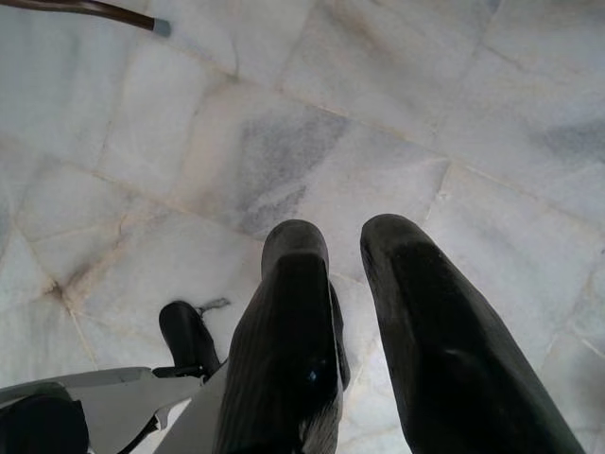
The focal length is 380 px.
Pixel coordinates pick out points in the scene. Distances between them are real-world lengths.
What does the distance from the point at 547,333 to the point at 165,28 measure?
831 millimetres

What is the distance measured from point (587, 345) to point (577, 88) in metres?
0.420

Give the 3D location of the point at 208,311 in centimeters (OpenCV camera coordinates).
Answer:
(-16.1, 15.1, 65.9)

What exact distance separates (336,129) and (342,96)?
56 millimetres

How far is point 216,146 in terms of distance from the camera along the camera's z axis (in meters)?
0.667

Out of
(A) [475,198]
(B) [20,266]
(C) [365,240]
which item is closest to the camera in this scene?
(C) [365,240]

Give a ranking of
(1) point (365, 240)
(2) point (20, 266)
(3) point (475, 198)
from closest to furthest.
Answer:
(1) point (365, 240)
(3) point (475, 198)
(2) point (20, 266)

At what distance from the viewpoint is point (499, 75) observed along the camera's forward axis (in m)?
0.642

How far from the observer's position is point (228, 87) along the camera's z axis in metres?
0.671

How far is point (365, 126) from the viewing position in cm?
64.5

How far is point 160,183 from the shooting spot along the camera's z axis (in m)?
0.673

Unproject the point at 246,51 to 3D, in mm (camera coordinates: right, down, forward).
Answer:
(-99, -302, 675)

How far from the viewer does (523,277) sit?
2.040 ft

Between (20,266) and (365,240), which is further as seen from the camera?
(20,266)

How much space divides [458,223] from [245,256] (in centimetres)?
35.8

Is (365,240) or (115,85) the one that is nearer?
(365,240)

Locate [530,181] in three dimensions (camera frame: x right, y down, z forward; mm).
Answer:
(373, -69, 624)

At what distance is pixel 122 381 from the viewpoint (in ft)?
1.307

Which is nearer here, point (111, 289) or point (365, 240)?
point (365, 240)

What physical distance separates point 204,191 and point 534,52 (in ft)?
1.988

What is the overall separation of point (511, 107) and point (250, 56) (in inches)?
17.83

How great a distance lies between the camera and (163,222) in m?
0.670

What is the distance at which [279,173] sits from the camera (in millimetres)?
655
